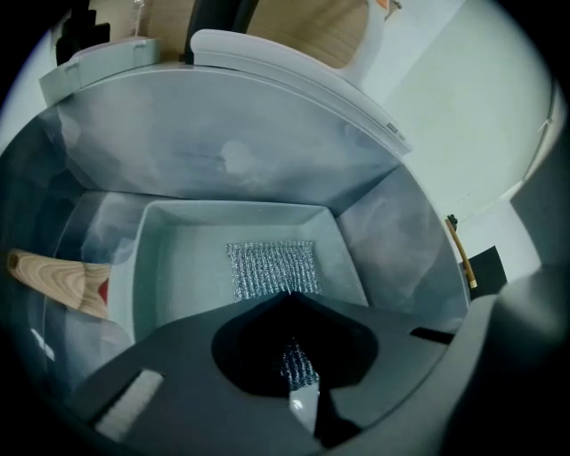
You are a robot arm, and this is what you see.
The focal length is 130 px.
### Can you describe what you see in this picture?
Your gripper is holding something silvery and ribbed over a pale rectangular tray inside a larger grey tub, with a wooden handle sticking out on the left.

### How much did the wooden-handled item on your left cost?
Can't tell from the photo

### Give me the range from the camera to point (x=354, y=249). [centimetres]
16.1

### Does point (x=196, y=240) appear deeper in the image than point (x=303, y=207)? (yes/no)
No.

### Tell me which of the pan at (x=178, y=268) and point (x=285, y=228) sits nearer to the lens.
pan at (x=178, y=268)

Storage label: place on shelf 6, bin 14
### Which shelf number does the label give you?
Shelf 6

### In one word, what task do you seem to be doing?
Cleaning

